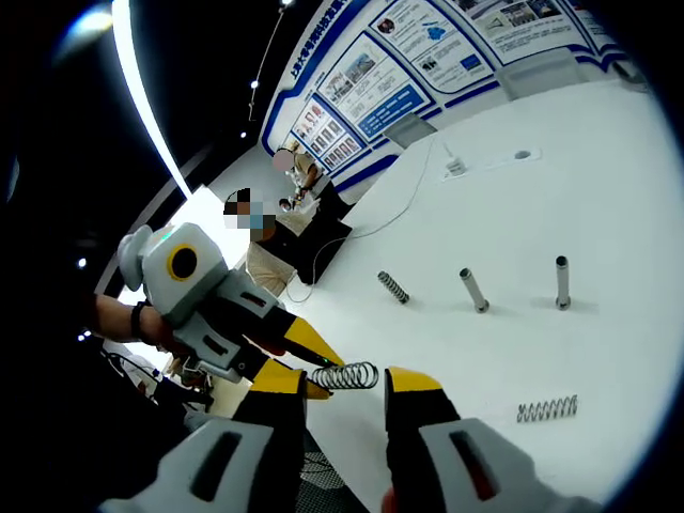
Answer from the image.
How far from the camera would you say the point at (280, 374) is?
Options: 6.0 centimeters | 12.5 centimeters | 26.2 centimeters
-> 12.5 centimeters
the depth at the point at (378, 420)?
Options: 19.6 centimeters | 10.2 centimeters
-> 19.6 centimeters
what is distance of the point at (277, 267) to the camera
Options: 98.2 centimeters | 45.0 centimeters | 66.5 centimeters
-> 98.2 centimeters
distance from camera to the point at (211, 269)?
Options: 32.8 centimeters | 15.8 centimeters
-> 15.8 centimeters
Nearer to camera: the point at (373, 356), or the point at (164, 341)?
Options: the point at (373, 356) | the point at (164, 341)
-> the point at (164, 341)
